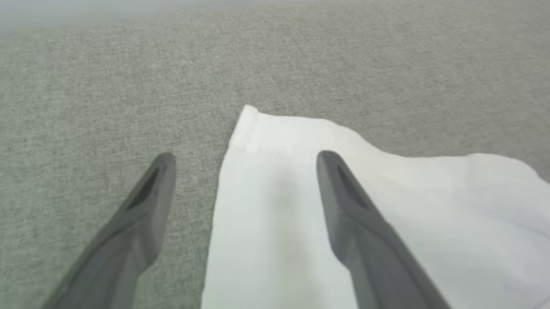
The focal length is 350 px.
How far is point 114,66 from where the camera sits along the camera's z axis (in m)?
0.160

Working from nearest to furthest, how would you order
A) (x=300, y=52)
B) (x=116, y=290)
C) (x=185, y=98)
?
(x=116, y=290) → (x=185, y=98) → (x=300, y=52)

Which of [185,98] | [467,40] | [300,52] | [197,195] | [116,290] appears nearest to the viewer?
[116,290]

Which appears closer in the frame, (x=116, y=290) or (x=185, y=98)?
(x=116, y=290)

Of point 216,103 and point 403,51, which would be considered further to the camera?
point 403,51

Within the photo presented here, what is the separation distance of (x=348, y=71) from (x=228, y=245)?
11.9cm

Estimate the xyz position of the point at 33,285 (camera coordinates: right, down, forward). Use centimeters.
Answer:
(-7.5, 4.1, 9.8)

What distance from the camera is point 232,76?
171mm

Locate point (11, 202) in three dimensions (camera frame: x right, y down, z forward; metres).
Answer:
(-0.093, 0.017, 0.111)

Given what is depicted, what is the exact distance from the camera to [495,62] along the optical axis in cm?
22.3

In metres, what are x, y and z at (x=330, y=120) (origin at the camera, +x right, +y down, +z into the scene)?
(0.026, -0.016, 0.163)

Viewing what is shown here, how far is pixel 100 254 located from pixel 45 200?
0.065m

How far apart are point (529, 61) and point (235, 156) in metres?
0.212

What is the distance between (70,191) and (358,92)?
14.1cm

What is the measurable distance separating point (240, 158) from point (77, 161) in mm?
64

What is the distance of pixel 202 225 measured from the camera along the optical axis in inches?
4.79

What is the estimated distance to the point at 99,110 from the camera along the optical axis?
142mm

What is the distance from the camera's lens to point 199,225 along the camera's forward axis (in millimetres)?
121

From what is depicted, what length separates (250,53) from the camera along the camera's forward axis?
0.609ft

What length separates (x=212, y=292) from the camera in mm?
110

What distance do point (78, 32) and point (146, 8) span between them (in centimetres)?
17.3

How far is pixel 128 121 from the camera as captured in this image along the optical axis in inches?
5.55

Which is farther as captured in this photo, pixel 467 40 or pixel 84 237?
pixel 467 40
